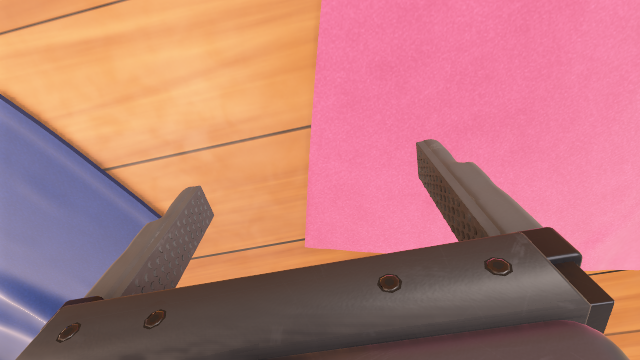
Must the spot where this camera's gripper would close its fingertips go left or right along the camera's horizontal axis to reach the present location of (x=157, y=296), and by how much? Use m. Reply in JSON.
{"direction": "left", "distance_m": 0.032}

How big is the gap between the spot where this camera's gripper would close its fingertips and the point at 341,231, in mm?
143

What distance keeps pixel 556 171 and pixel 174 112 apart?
0.320 meters

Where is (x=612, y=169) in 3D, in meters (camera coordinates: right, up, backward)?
(0.249, 0.009, -0.256)

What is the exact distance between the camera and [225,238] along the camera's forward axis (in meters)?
0.293

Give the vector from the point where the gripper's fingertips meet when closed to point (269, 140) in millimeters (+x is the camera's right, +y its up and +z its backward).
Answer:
(-35, 33, -89)

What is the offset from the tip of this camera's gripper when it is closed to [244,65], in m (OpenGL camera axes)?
(-0.049, 0.083, -0.061)

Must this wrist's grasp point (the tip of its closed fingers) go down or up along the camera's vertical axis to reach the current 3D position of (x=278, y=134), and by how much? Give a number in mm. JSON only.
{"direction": "up", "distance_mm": 37}

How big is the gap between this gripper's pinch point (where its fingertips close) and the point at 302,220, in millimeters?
132

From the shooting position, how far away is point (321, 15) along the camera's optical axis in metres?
0.201

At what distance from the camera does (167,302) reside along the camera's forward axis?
0.068m

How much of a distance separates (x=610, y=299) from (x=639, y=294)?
0.409 m

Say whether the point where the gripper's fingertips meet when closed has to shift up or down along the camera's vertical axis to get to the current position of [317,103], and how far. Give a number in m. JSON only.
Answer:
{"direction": "up", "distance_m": 0.059}

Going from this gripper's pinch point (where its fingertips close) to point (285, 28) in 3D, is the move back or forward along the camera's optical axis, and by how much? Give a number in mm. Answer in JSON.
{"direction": "forward", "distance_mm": 50}

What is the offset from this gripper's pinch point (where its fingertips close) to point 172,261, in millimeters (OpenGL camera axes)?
(-54, -32, 35)

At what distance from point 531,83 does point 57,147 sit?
372 mm

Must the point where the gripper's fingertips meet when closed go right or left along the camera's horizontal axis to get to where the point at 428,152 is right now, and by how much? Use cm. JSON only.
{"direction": "right", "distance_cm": 5.4}

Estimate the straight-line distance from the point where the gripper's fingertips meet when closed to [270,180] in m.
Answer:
0.113

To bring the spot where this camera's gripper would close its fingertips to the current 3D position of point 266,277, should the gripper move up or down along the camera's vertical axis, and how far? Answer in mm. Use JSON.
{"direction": "down", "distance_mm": 22}

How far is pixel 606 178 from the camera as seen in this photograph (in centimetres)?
26.0
